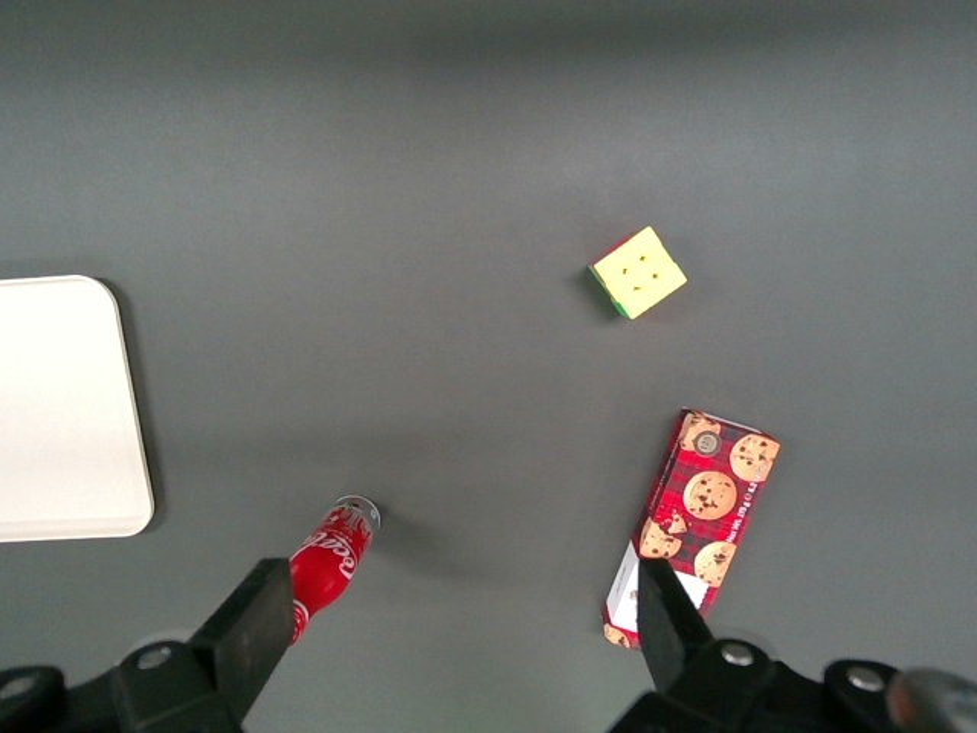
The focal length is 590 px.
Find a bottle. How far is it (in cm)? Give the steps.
Position in the image: (324, 565)
Edge pixels: (301, 547), (347, 585)
Span in pixels = sqrt((347 - 301)**2 + (585 - 547)**2) = 60 px
Actual span ~ 5.0 cm
Distance = focal length * actual span / span in pixels = 590 * 5.0 / 60 = 49.2 cm
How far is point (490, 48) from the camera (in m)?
0.515
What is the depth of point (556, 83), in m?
0.518
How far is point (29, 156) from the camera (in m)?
0.548
